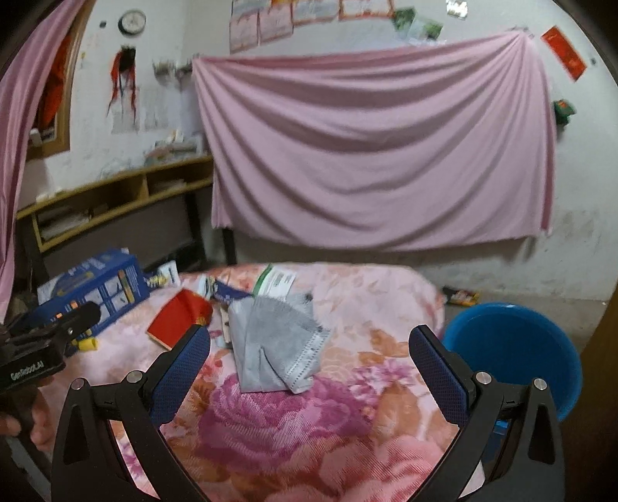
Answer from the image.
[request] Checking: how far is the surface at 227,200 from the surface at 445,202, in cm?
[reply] 109.9 centimeters
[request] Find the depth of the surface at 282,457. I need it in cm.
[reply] 12.4 centimeters
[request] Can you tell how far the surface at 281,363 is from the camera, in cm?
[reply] 17.5 centimeters
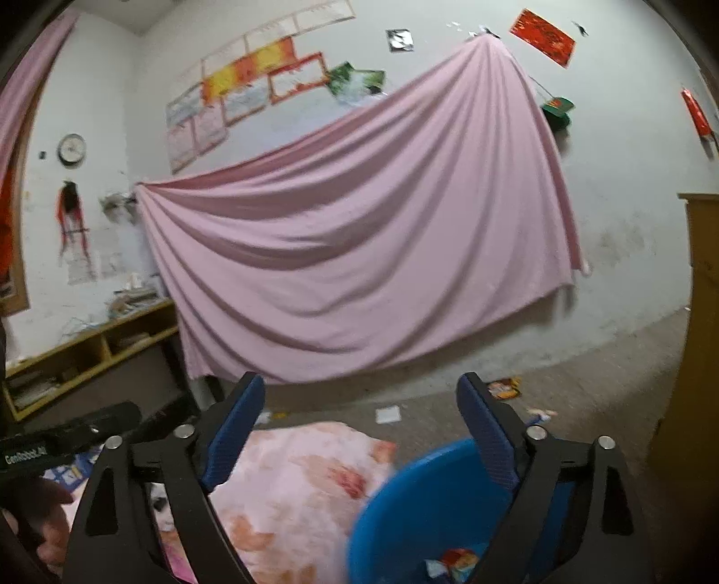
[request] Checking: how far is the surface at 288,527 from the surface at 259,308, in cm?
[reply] 98.6 centimeters
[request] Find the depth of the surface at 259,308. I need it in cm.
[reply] 109.3 centimeters
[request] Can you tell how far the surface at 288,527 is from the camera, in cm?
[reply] 18.2 centimeters
